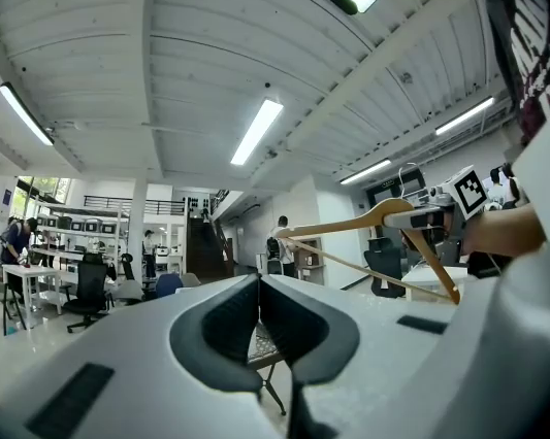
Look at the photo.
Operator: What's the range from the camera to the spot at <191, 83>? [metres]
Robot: It's 1.113 metres away.
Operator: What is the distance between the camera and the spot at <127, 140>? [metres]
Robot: It's about 1.613 metres away.
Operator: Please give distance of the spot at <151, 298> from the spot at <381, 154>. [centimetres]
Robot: My estimate is 508.5 centimetres.
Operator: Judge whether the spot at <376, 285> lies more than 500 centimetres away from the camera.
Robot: no
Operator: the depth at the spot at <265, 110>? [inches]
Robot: Somewhere near 49.7 inches.
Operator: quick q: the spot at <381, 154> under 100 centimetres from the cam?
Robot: no
